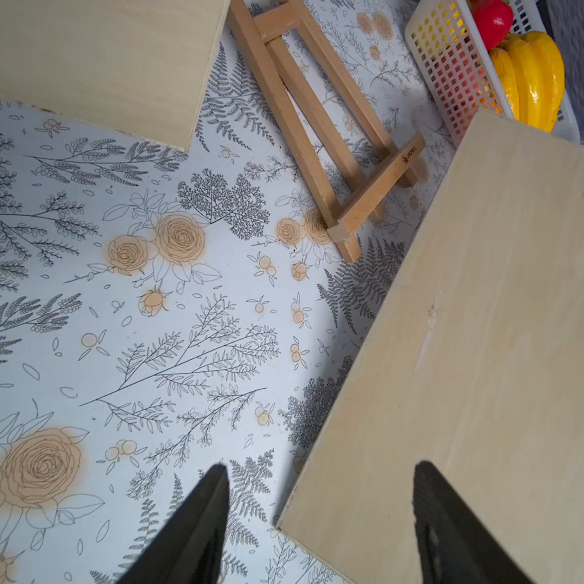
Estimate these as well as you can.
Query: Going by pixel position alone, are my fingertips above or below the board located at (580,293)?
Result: In the photo, the fingertips are below the board located at (580,293).
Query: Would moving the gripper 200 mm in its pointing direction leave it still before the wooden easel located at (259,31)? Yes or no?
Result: yes
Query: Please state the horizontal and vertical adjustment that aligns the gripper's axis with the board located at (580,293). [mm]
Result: You'd move 242 mm right and 51 mm down.
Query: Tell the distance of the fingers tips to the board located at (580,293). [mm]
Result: The gap is 322 mm.
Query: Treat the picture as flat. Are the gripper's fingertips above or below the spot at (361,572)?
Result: In the picture, the gripper's fingertips are above the spot at (361,572).
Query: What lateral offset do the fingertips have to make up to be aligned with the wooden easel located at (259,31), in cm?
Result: Looks like 6.0 cm left.
